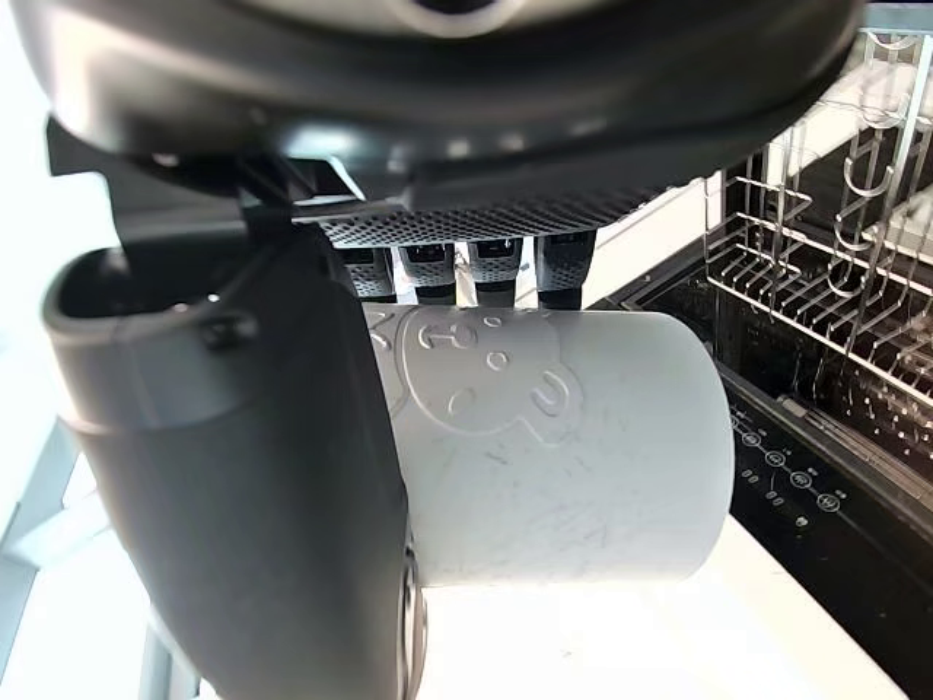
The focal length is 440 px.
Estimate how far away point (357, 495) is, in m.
0.06
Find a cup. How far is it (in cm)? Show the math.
Location: (583, 438)
Opposite edges: (547, 310), (556, 581)
Apparent size = sqrt((556 - 547)^2 + (581 - 310)^2) = 271 px
Actual size: about 5.7 cm
Depth = focal length * actual size / apparent size = 440 * 5.7 / 271 = 9.3 cm
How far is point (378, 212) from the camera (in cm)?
6.3
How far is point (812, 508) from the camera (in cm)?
34.2
